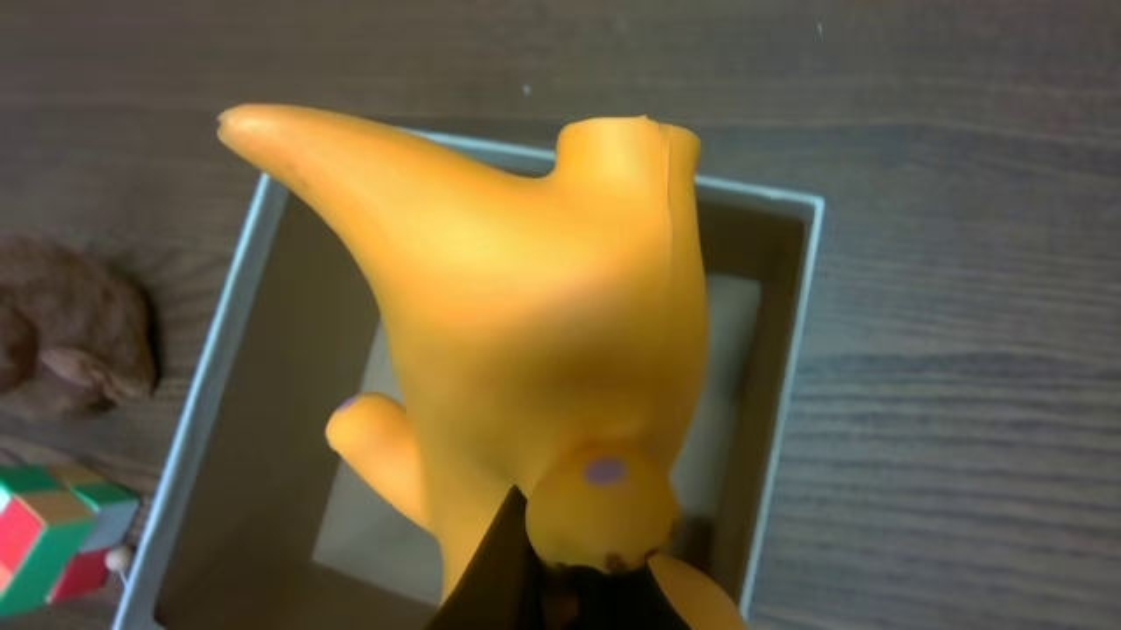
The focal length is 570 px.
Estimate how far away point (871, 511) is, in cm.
23.6
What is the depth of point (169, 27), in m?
0.367
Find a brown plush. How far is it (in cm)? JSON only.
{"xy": [76, 352], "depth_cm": 26.6}
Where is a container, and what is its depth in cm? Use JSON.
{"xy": [277, 550], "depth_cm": 25.1}
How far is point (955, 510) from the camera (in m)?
0.230
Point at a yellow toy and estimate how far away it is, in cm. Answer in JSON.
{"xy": [519, 329], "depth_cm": 8.5}
